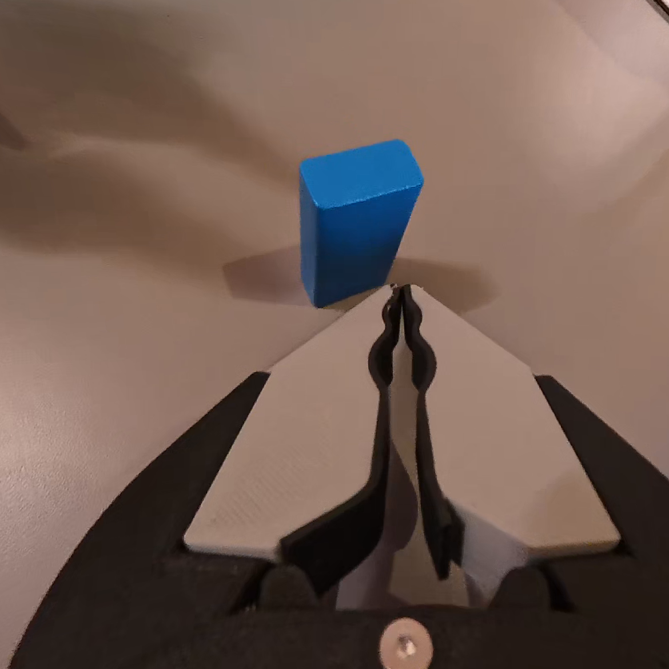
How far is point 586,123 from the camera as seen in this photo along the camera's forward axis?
0.206 meters

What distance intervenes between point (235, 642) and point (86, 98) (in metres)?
0.202

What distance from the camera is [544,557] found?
0.059m

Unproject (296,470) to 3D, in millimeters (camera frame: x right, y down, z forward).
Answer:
(-5, 22, 77)

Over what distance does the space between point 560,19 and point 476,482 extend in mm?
267

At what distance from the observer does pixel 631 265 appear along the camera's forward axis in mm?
181

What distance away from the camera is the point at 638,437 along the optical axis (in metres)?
0.156

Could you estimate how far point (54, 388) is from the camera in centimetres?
15.5

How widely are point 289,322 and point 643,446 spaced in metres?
0.138

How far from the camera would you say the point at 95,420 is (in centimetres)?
15.2

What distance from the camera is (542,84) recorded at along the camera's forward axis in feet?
0.695

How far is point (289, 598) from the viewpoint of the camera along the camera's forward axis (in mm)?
59

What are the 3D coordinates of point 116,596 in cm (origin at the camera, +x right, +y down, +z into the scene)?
(-2.6, 3.3, 6.3)

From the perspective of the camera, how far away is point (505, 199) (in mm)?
188

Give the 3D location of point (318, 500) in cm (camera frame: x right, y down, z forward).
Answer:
(-0.1, 2.5, 7.1)
